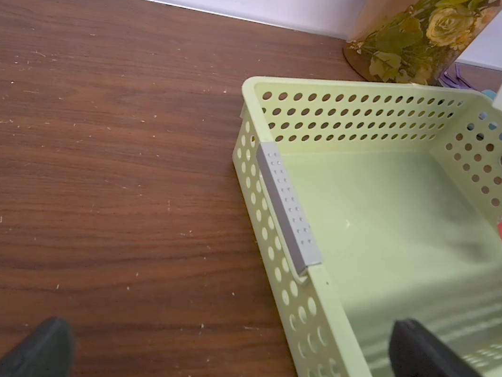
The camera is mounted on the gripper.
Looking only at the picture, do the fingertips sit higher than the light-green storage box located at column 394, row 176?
no
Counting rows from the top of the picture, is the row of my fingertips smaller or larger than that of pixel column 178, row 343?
smaller
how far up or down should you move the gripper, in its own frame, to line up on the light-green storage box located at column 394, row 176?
down: 10.2 cm
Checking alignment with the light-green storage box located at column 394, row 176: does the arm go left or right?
right
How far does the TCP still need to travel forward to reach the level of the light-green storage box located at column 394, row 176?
~23.8 cm
